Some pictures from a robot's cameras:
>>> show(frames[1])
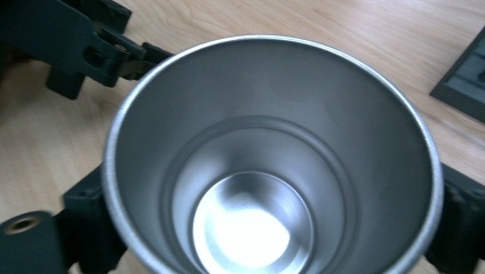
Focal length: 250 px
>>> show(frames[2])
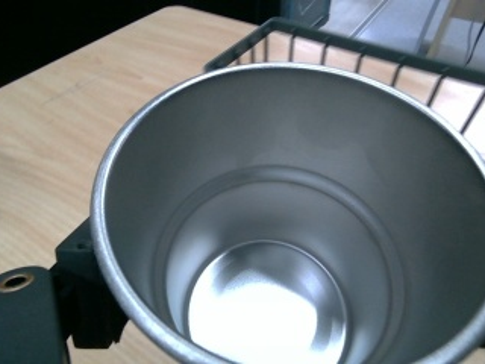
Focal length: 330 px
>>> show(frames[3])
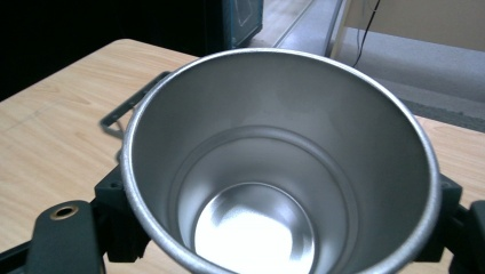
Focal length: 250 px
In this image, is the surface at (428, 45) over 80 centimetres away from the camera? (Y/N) Y
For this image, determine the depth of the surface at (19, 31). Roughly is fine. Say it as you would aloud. eighty-four centimetres
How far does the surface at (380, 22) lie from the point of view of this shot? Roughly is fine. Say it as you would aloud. one hundred twenty-eight centimetres
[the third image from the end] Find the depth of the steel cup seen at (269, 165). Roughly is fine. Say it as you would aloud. eleven centimetres
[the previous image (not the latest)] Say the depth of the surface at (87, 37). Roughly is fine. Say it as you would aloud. ninety-nine centimetres
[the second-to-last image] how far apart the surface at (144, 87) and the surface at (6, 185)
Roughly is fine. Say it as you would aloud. seventeen centimetres
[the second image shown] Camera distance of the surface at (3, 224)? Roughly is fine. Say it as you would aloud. twenty-six centimetres
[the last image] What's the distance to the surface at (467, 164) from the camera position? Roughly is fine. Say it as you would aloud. thirty centimetres
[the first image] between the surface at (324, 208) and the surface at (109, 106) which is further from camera the surface at (109, 106)
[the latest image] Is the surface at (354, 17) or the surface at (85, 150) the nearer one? the surface at (85, 150)
